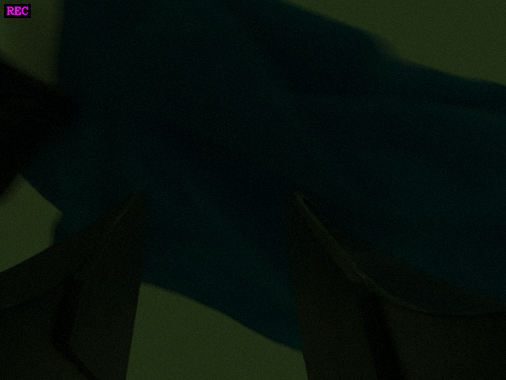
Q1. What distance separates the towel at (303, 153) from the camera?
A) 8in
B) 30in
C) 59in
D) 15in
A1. A

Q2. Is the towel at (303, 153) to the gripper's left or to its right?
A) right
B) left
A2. A

